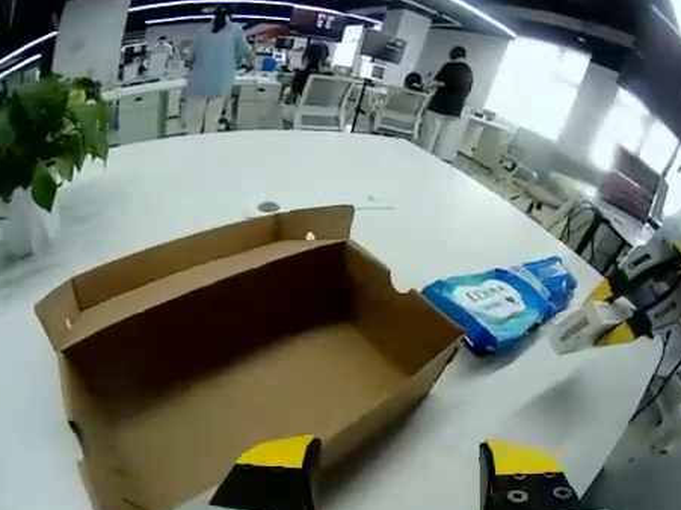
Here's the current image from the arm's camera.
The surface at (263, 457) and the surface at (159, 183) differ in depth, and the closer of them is the surface at (263, 457).
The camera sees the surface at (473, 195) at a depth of 81.0 cm.
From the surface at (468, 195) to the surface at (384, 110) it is 247.4 cm.
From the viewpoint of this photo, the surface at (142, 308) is 21.2 cm away.
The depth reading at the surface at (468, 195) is 80.4 cm.
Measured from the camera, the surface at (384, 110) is 292.3 cm away.
